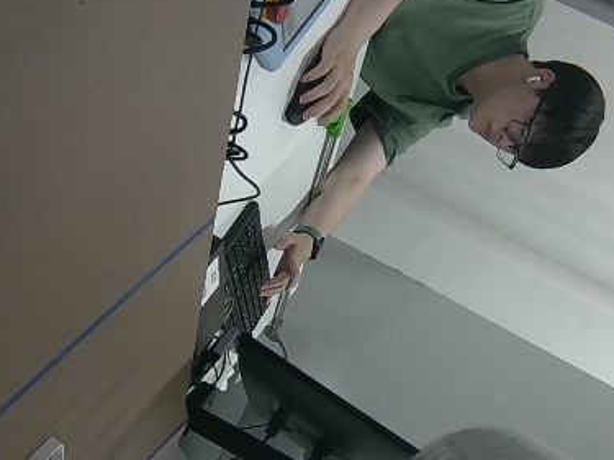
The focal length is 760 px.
dist pixel 248,349 to pixel 298,410? In inches, please. 5.8
How much distance lies between pixel 176,159 and pixel 141,166, point to point? In inches, please. 2.2
I'm wondering how far pixel 207,418 is from pixel 13,166. In inches, please. 32.9
Camera distance of pixel 141,166? In inches, please. 24.7
Can you tell if pixel 176,159 is more than 15 inches away from the camera? Answer yes or no. Yes
Quick one: pixel 13,166 or pixel 298,410, which is farther out from the camera? pixel 298,410
